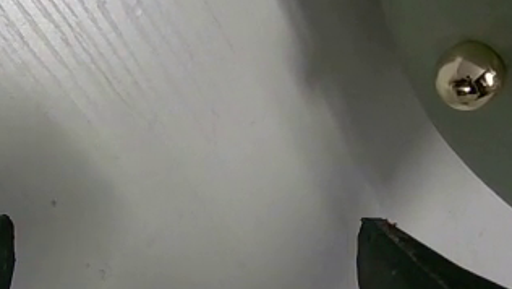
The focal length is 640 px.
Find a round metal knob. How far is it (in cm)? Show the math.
Pixel: (470, 70)
Opposite edges: (444, 101), (493, 51)
Size in the image = √((493 - 444)² + (101 - 51)²) = 70 px
Real size ≈ 2.2 cm
Depth = focal length · real size / size in the image = 640 · 2.2 / 70 = 20.1 cm
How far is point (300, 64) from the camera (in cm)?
25.2
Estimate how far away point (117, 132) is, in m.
0.212
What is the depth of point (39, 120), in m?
0.194
